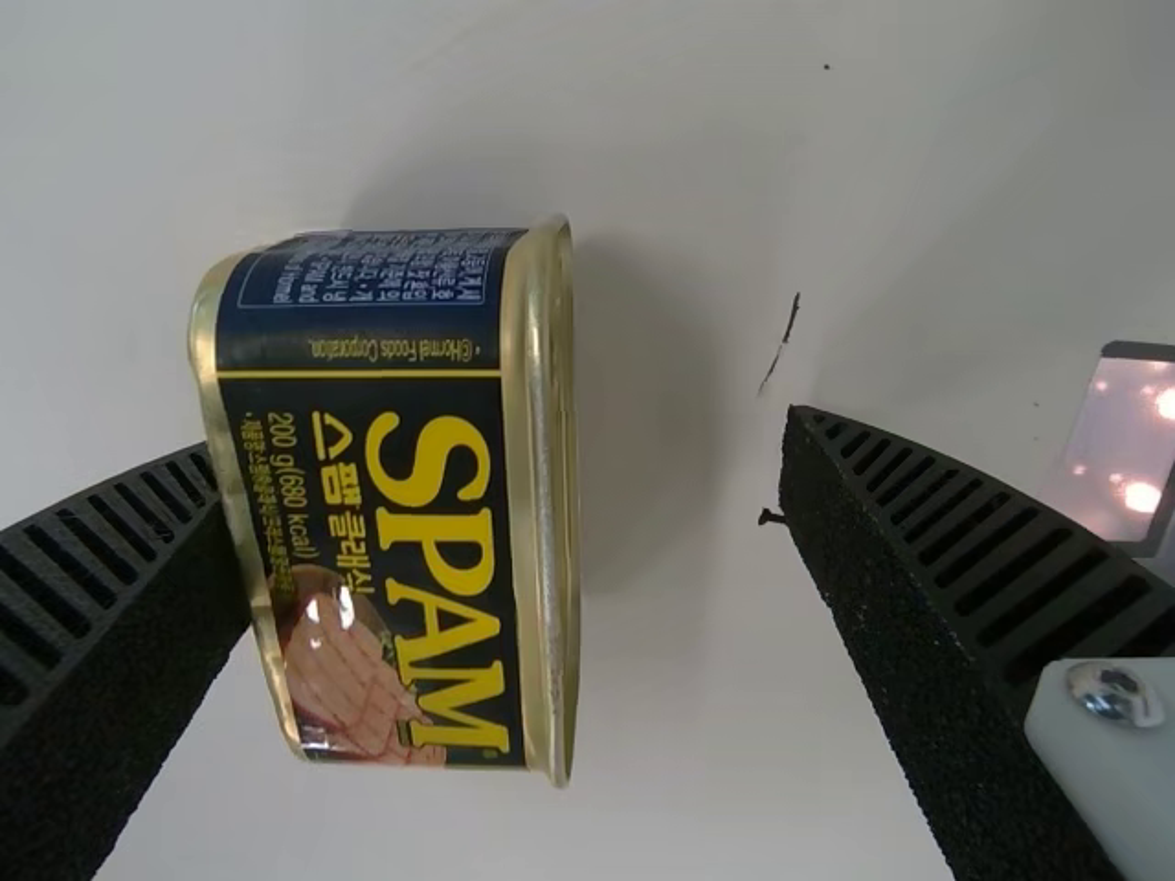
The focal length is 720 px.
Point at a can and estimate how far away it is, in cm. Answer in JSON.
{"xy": [386, 371], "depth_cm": 9.9}
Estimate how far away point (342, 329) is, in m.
0.099
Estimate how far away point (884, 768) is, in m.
0.198
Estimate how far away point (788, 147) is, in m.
0.137
